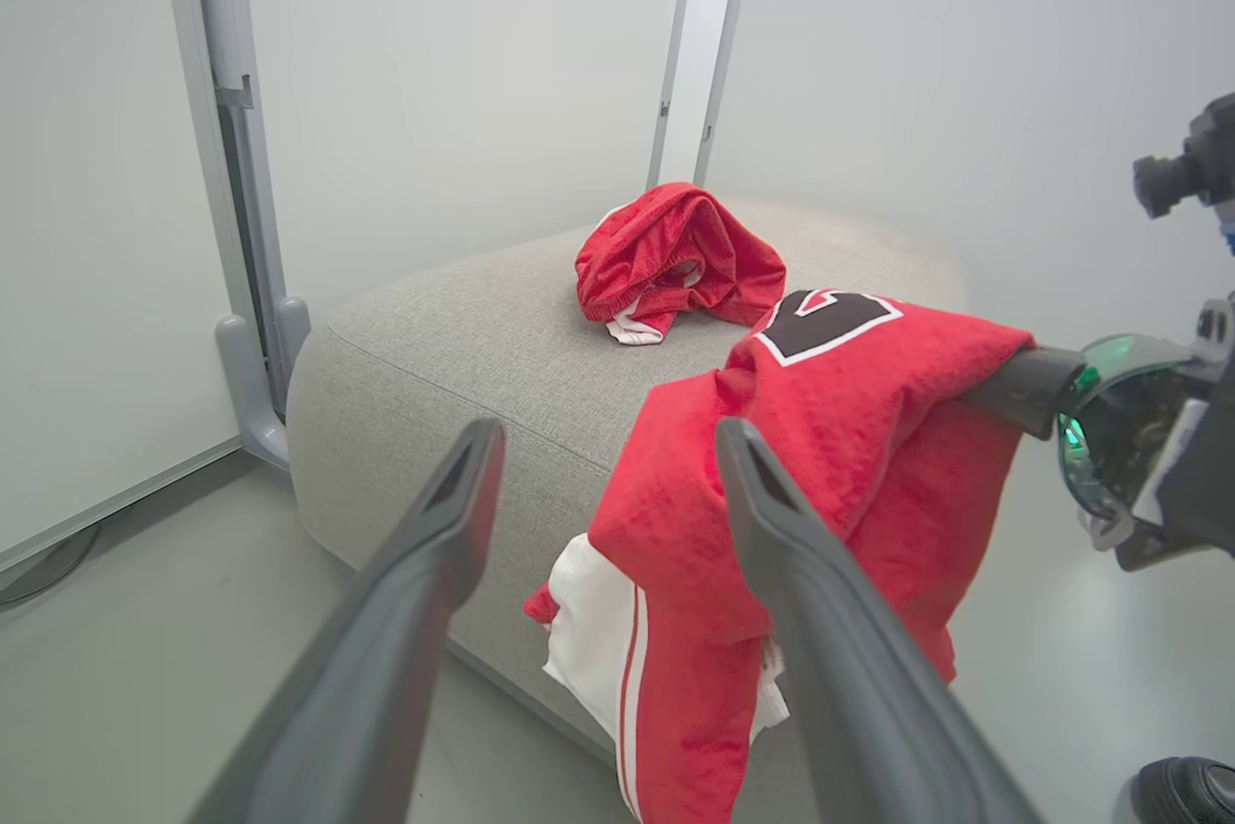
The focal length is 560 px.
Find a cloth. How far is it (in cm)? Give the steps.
Position in the image: (671, 259)
Opposite edges: (619, 341), (729, 214)
Apparent span = sqrt((729 - 619)^2 + (341 - 214)^2) = 168 px
Real span ≈ 13.0 cm
Depth = focal length * real span / apparent span = 560 * 13.0 / 168 = 43.3 cm
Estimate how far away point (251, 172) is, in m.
0.619
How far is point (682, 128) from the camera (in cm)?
142.4
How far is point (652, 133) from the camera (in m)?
1.407
